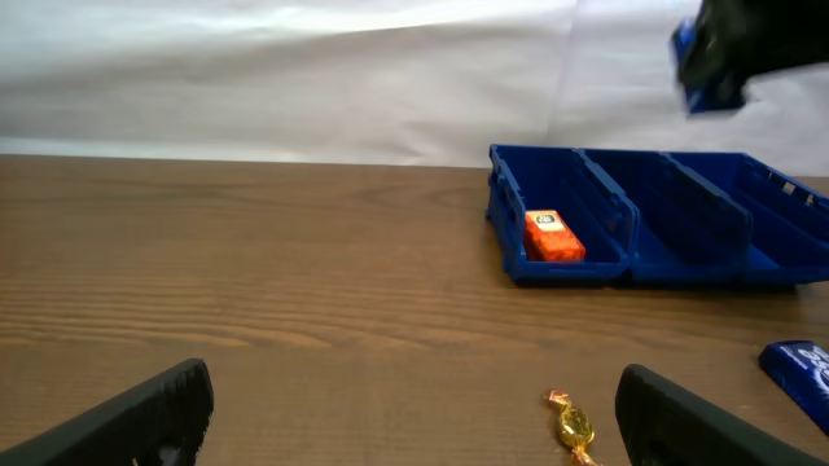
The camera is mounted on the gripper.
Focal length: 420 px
(1) What advance is still needed to bring the fingertips level with the blue tray @ (683, 218)?
A. 0.110 metres B. 0.190 metres C. 0.330 metres D. 0.063 metres
Solution: C. 0.330 metres
(2) Can you confirm the gold candy @ (577, 432) lies to the right of the end effector?
A. Yes B. No
Solution: A. Yes
(3) Give the horizontal offset in the image from the fingertips to the orange candy @ (551, 241).
A. 0.112 metres left B. 0.112 metres right
Solution: B. 0.112 metres right
(4) Left of the end effector or right of it, where's the blue tray @ (683, 218)?
A. left B. right
Solution: B. right
